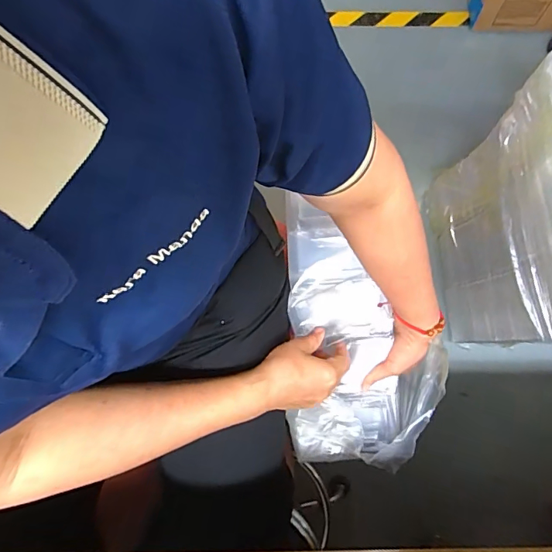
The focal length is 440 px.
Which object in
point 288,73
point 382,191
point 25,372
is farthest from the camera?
point 382,191

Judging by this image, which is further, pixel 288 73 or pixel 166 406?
pixel 166 406

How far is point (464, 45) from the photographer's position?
3.685 ft

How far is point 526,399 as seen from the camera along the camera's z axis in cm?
100.0

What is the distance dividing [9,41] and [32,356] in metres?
0.17

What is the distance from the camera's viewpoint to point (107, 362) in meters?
0.32

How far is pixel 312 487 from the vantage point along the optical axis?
958 mm

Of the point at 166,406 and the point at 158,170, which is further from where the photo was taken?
the point at 166,406

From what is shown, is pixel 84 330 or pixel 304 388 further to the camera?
pixel 304 388

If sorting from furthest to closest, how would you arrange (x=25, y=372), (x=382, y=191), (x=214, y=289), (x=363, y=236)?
(x=214, y=289) → (x=363, y=236) → (x=382, y=191) → (x=25, y=372)

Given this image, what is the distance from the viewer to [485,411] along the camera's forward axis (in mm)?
1009

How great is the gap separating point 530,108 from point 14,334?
689 millimetres

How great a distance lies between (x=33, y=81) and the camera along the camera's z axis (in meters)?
0.14

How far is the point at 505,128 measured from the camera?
0.67 metres

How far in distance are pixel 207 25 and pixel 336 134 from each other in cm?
12.3

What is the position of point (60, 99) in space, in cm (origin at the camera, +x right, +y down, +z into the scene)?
(-6.6, -5.6, 14.6)

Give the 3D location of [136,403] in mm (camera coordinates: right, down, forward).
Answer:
(-118, 110, 417)

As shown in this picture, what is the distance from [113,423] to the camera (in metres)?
0.40

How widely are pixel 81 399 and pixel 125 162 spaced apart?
0.936 ft

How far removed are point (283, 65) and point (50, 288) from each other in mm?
128

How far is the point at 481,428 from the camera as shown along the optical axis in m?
0.99

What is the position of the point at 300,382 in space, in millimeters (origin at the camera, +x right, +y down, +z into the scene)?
(30, 111, 473)

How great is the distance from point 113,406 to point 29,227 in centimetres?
28.5
